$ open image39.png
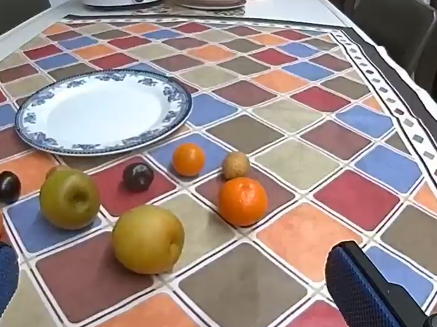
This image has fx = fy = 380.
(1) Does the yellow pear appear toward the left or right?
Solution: left
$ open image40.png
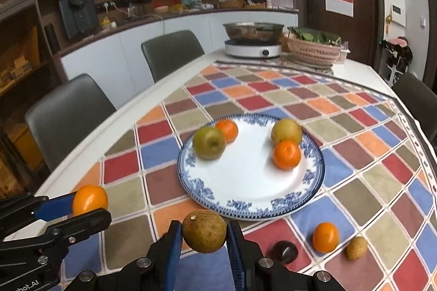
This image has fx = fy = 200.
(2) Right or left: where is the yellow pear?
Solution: right
